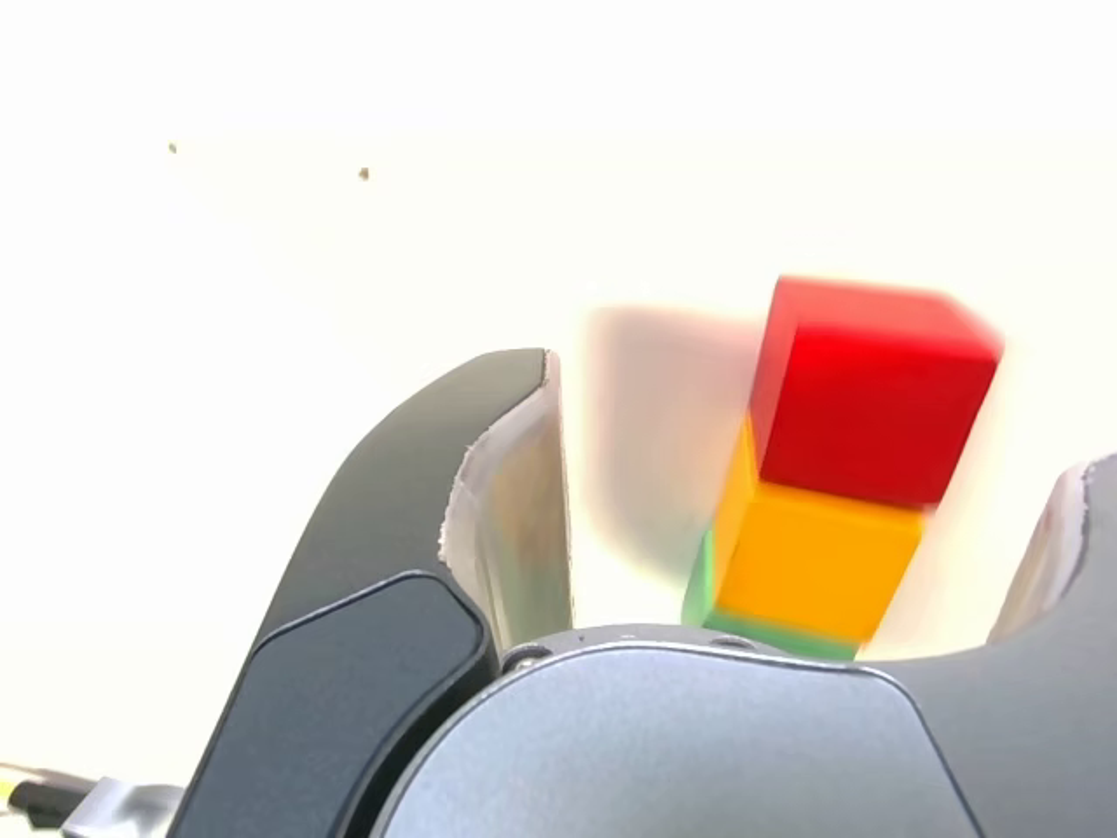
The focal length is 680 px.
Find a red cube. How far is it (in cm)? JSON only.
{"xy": [875, 376], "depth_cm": 14.4}
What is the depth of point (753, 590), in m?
0.173
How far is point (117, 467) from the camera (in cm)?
25.3
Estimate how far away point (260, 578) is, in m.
0.264
